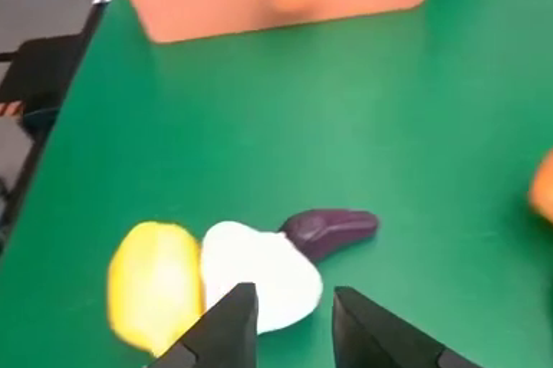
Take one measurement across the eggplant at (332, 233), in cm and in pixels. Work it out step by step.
Actual size ~ 2.4 cm
Edge pixels: (321, 209), (340, 249)
Apparent size = sqrt((340 - 321)**2 + (249 - 209)**2) = 44 px
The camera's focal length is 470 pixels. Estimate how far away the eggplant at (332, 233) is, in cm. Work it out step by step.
Depth = focal length * actual size / apparent size = 470 * 2.4 / 44 = 25.6 cm
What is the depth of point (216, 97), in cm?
35.0
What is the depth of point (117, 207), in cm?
30.1
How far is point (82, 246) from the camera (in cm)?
28.7
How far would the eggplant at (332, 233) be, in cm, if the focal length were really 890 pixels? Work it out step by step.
Depth = focal length * actual size / apparent size = 890 * 2.4 / 44 = 48.5 cm
